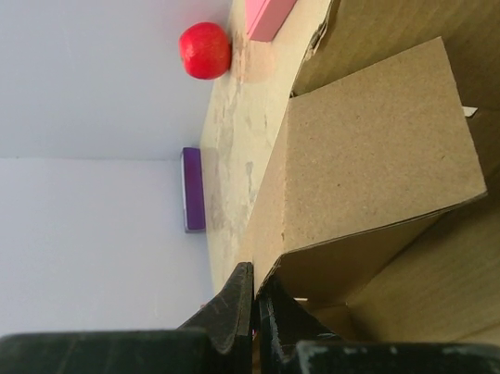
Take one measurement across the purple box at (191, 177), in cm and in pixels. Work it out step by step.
Actual span ≈ 19.3 cm
Edges: (189, 147), (195, 232)
Apparent span = √((195 - 189)² + (232 - 147)²) = 85 px
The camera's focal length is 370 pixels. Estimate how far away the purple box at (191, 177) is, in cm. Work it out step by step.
Depth = focal length · actual span / apparent span = 370 · 19.3 / 85 = 84.0 cm
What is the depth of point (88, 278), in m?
0.736
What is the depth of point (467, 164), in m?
0.073
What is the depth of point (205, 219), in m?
0.803
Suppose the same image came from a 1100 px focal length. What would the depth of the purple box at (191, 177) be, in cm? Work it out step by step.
Depth = focal length · actual span / apparent span = 1100 · 19.3 / 85 = 249.8 cm
